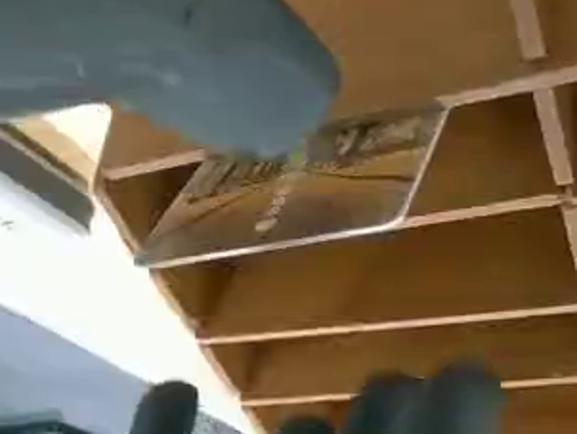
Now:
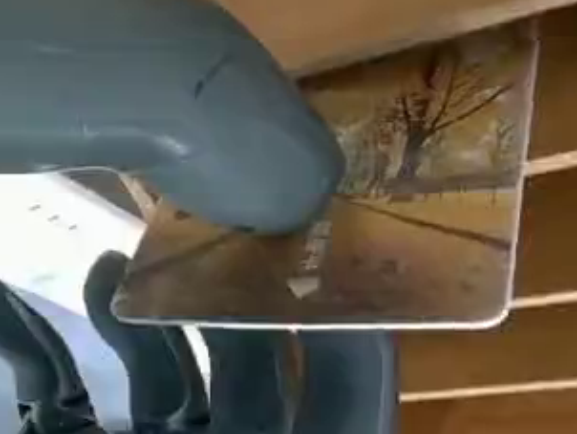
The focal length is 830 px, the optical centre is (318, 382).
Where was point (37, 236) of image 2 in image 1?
out of view
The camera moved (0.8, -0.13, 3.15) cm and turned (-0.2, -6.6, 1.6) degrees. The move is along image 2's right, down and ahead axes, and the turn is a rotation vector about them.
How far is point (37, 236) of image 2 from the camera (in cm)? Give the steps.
In image 1: out of view, so can't triangulate
Estimated depth ≈ 31.3 cm
